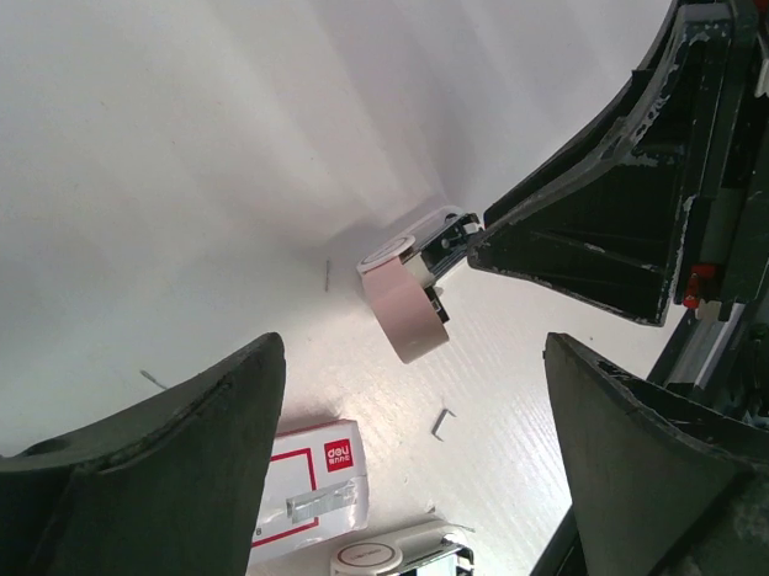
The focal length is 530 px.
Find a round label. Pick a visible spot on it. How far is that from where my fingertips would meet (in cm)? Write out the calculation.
Where the fingertips would meet: at (414, 347), depth ≈ 14.9 cm
Round label: at (365, 554), depth ≈ 19.1 cm
Ahead = object depth - fingertip depth = 19.1 - 14.9 = 4.2 cm
Right of the fingertips ≈ -1.8 cm
Down from the fingertips ≈ 8.0 cm
Distance = √(ahead² + right² + down²) = √(4.2² + (-1.8)² + 8.0²) = 9.2 cm
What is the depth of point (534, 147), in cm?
28.7
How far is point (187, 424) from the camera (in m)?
0.086
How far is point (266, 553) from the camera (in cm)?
17.0
